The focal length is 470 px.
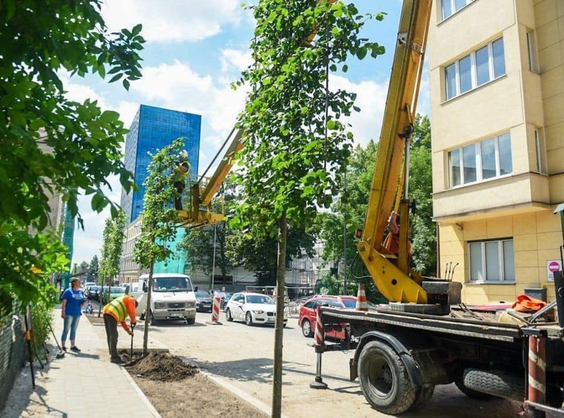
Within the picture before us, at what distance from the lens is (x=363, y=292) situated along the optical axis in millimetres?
9141

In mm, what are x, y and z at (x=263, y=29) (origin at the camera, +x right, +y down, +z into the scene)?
(-221, -2184, 5695)

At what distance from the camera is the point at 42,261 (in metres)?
2.87

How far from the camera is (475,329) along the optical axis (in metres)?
6.00

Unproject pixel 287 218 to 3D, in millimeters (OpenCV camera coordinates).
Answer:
(61, 104, 5074)

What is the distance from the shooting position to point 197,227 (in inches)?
514

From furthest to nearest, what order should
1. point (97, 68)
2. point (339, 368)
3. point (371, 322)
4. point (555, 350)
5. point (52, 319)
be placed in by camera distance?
point (52, 319) → point (339, 368) → point (371, 322) → point (555, 350) → point (97, 68)

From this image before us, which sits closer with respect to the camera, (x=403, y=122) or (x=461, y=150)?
(x=403, y=122)

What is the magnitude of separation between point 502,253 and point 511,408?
775 centimetres

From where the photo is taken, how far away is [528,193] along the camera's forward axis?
42.9 feet

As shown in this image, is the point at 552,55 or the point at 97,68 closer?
the point at 97,68

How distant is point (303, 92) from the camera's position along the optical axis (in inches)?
208

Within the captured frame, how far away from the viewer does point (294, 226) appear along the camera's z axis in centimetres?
543

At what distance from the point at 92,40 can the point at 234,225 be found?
120 inches

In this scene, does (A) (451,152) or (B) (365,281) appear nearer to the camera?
(A) (451,152)

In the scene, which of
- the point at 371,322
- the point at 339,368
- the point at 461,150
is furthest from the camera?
the point at 461,150

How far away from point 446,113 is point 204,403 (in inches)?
511

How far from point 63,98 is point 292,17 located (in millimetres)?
3496

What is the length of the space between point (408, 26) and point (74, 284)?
9.76m

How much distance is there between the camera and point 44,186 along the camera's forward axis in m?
2.34

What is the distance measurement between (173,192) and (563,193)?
35.1 feet

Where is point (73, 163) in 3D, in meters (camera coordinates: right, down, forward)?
(-1.05, -0.23, 2.36)

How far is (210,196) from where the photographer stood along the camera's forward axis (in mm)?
12359
